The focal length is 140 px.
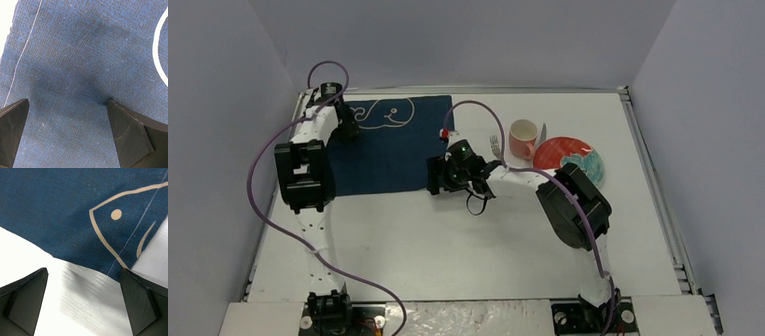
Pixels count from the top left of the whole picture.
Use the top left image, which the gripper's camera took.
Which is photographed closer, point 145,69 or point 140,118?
point 140,118

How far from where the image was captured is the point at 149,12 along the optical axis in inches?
4.72

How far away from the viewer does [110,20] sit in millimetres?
124

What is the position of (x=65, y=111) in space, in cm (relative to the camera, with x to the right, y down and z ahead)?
(-2.1, 3.2, 15.3)

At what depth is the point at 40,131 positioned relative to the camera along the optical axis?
0.535 feet

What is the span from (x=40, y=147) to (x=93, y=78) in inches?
4.53

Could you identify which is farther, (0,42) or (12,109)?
(0,42)

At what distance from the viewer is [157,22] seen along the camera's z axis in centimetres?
12.2

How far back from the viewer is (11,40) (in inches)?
5.19

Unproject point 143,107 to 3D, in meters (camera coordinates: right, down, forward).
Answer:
(0.062, 0.025, 0.146)

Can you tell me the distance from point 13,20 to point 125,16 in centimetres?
10.2

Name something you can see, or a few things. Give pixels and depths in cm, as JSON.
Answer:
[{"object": "dark blue placemat", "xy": [78, 60], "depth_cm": 13.2}]

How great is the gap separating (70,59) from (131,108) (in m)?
0.081

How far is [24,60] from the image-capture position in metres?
0.135

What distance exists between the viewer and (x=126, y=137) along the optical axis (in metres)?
0.097

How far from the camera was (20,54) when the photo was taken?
5.28 inches

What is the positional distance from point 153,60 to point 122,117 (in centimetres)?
6.5
